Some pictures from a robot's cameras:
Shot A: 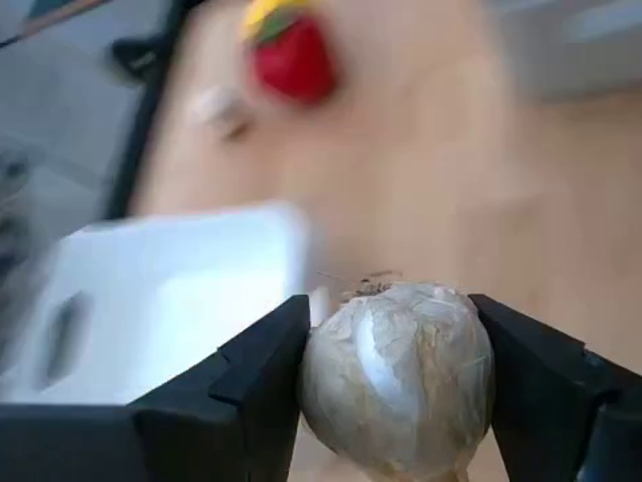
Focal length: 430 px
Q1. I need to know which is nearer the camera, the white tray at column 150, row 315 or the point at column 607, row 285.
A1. the point at column 607, row 285

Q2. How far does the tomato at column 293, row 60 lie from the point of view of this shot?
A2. 31 centimetres

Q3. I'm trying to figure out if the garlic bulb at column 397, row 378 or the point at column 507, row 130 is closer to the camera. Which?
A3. the garlic bulb at column 397, row 378

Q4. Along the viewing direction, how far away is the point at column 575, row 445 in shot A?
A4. 6 centimetres

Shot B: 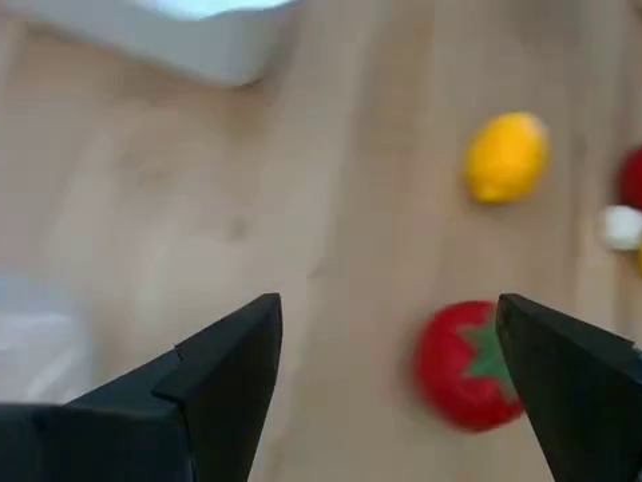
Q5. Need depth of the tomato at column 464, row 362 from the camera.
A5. 21 centimetres

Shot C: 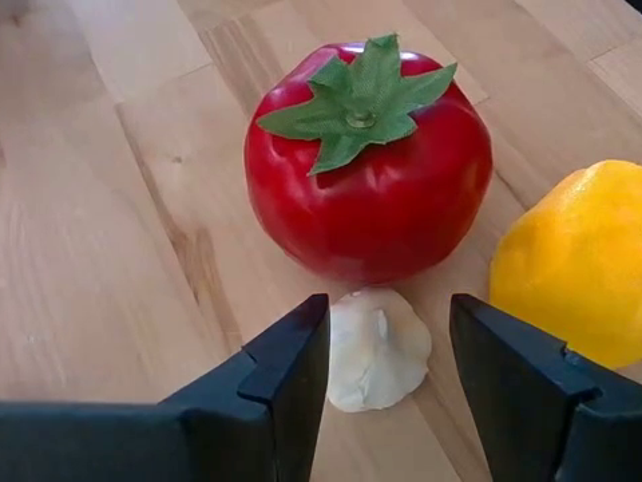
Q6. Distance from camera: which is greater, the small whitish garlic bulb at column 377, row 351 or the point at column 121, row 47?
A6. the point at column 121, row 47

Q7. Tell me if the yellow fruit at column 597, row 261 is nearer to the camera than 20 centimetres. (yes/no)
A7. yes

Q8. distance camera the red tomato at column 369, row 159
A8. 10 centimetres

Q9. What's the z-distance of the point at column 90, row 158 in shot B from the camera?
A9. 24 centimetres

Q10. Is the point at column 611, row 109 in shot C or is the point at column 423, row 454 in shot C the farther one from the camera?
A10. the point at column 611, row 109 in shot C

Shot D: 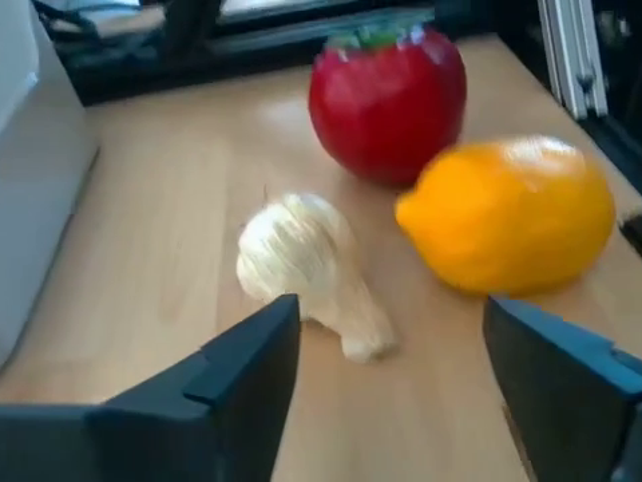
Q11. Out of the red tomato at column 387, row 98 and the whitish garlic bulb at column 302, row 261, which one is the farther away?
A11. the red tomato

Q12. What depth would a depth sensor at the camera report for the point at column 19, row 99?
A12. 20 centimetres

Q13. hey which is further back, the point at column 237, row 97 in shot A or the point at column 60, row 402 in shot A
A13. the point at column 237, row 97 in shot A

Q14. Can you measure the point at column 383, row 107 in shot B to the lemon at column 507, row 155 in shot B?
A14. 9 centimetres

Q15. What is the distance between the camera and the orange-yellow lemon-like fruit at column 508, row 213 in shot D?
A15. 13 centimetres

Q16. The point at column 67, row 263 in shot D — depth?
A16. 21 centimetres

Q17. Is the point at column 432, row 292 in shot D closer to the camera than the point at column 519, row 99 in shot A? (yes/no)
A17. yes

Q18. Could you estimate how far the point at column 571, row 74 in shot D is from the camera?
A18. 21 centimetres

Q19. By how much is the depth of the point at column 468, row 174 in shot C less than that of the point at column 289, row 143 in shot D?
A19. 14 centimetres

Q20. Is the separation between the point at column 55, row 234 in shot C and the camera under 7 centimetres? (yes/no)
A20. no

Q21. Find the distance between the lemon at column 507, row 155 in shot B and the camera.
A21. 27 centimetres

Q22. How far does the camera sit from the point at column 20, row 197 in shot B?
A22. 23 centimetres

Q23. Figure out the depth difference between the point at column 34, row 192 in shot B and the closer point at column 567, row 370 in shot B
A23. 15 centimetres

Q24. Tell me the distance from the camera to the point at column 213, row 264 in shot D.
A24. 19 centimetres

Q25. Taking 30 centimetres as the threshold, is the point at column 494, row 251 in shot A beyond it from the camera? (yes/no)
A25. no

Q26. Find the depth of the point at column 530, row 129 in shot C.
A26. 17 centimetres

